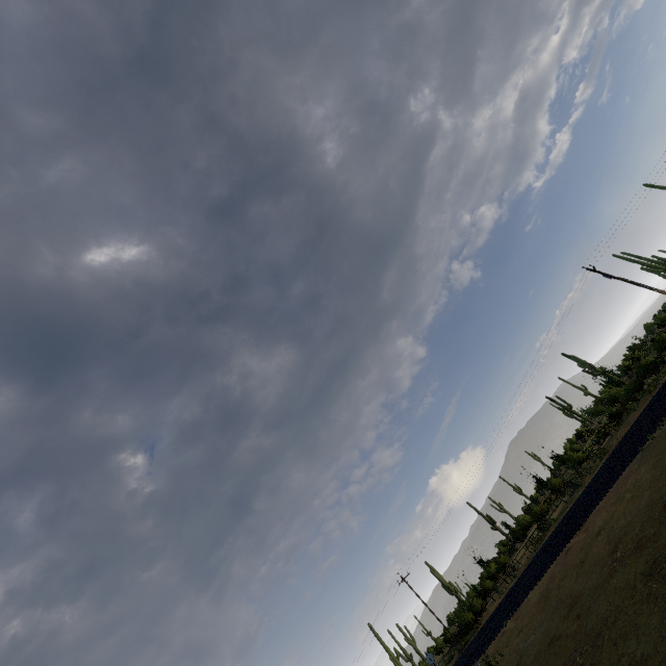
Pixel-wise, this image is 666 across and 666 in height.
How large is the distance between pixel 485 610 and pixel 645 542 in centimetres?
3139

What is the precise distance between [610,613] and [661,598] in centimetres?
270

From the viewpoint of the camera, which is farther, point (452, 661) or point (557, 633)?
point (452, 661)

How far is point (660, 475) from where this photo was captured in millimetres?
12883

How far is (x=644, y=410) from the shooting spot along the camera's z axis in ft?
74.2

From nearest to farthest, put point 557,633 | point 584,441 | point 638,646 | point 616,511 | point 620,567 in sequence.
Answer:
point 638,646 < point 620,567 < point 557,633 < point 616,511 < point 584,441

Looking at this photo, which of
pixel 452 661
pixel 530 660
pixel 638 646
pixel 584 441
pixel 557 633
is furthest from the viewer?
pixel 584 441

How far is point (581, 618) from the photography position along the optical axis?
11.7 metres

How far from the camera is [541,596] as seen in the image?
17625mm

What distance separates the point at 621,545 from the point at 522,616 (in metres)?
10.3

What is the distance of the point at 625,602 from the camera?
959 centimetres

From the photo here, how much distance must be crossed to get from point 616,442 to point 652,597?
2098cm

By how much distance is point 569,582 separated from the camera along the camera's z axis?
15.1 metres

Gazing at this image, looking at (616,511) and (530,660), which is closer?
(530,660)

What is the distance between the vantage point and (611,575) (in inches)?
450

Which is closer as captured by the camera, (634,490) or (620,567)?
(620,567)

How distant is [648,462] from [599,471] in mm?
10848

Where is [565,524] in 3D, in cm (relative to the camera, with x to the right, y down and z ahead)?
(1616, 1334, 2314)

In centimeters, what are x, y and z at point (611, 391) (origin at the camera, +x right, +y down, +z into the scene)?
(3354, 708, 4012)

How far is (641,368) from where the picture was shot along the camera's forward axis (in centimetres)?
2694

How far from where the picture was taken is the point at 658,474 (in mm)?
13141

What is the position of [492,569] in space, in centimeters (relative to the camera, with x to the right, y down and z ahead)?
(1977, 2930, 4122)

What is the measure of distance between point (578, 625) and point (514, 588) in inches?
739
